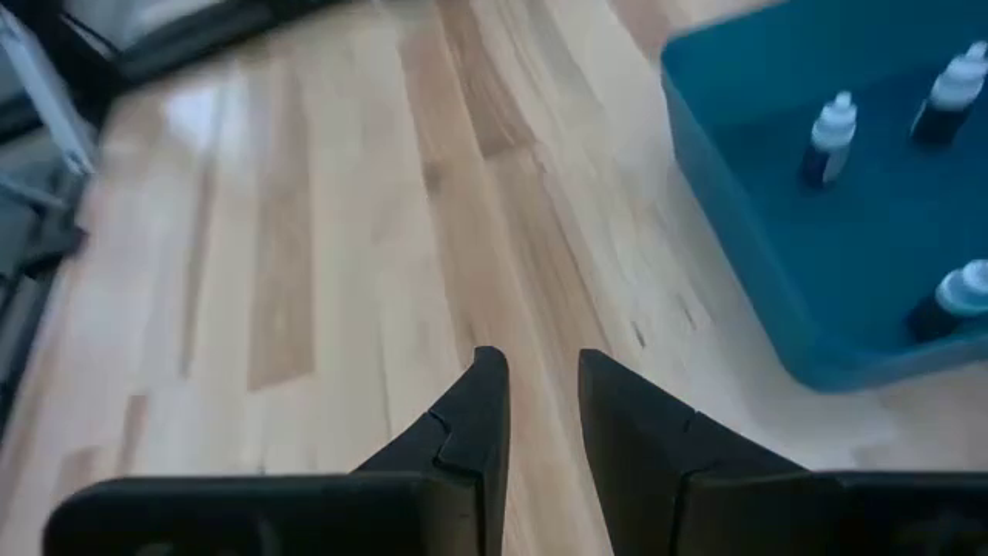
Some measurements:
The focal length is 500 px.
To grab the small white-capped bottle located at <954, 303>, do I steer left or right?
right
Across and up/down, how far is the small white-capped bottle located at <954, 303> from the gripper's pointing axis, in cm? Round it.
right: 17 centimetres, down: 2 centimetres
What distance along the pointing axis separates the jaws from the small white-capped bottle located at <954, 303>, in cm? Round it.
9 centimetres
